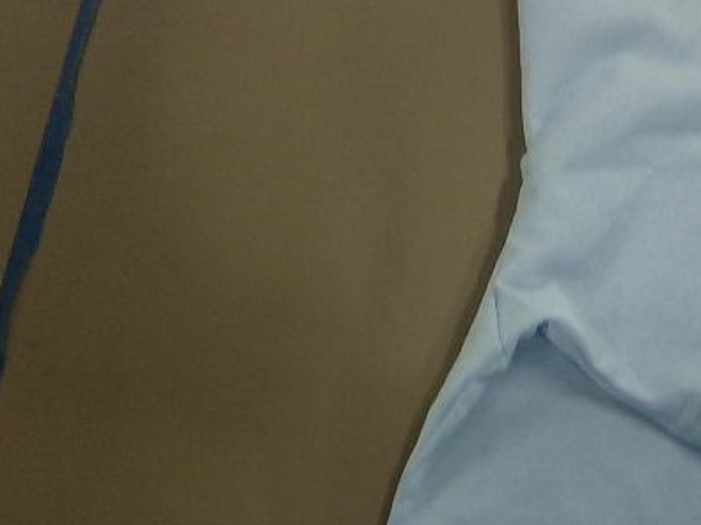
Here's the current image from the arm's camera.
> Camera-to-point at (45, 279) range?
That's 30.6 centimetres.
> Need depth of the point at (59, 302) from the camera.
Looks like 30.4 centimetres.
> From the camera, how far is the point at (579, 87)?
Roughly 30.1 centimetres.
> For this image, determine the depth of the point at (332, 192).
I'd estimate 30.2 centimetres.
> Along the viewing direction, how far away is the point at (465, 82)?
Looks like 30.6 centimetres.
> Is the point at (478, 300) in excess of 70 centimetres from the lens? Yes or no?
No.
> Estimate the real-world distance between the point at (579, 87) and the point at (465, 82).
About 4.1 centimetres apart.
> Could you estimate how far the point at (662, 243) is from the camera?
The point at (662, 243) sits about 29.0 centimetres away.
